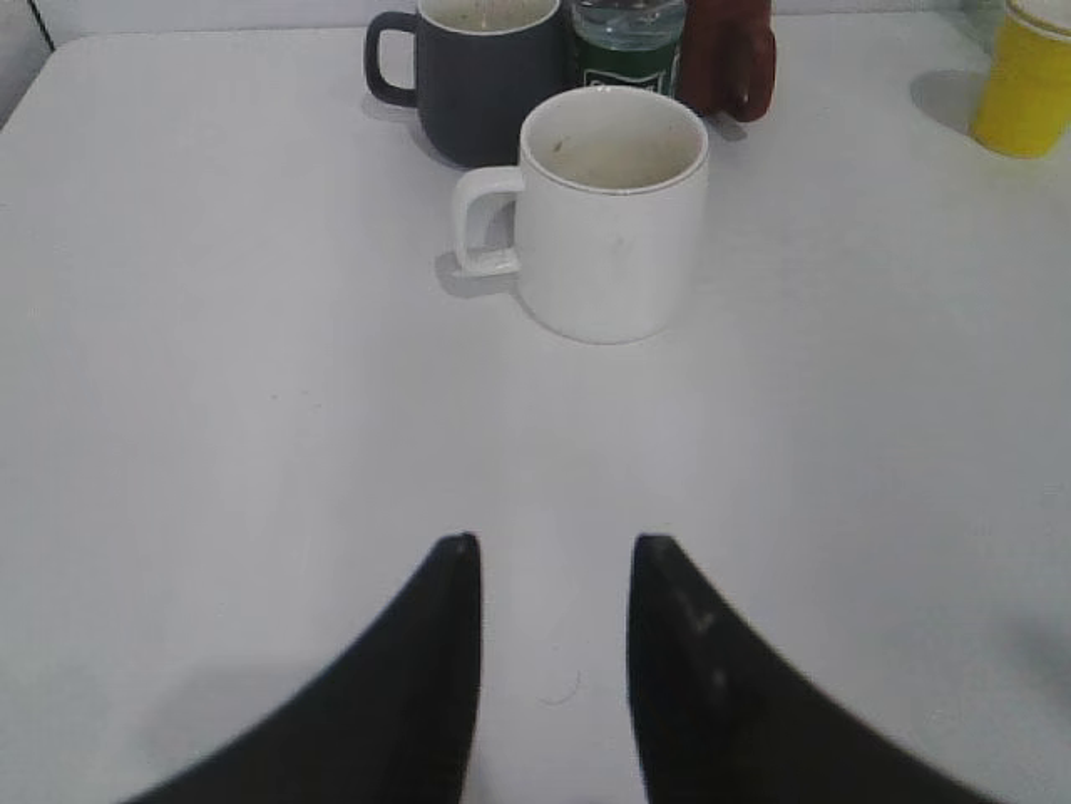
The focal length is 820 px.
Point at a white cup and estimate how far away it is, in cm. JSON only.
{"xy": [596, 267], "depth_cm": 35.5}
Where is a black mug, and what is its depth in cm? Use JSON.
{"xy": [492, 62], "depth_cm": 42.9}
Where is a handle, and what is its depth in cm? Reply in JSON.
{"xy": [481, 183], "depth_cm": 35.7}
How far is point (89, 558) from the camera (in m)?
0.316
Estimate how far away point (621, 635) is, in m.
0.295
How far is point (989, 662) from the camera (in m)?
0.289
